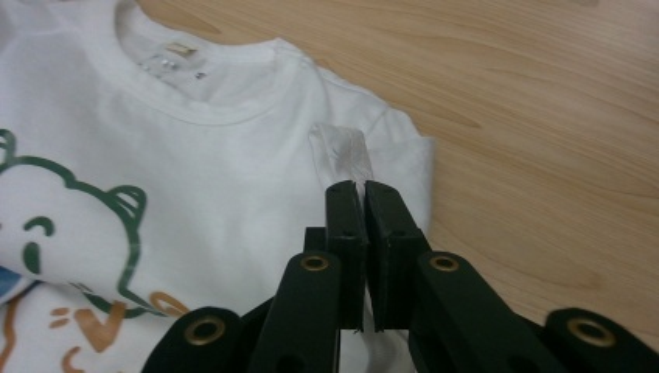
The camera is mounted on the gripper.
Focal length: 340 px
The picture puts the spot at (308, 209) at a depth of 6 inches.
Along the camera's viewing axis, the spot at (167, 230) is 6 inches out.
From where the picture was taken, the spot at (135, 278) is about 5 inches away.
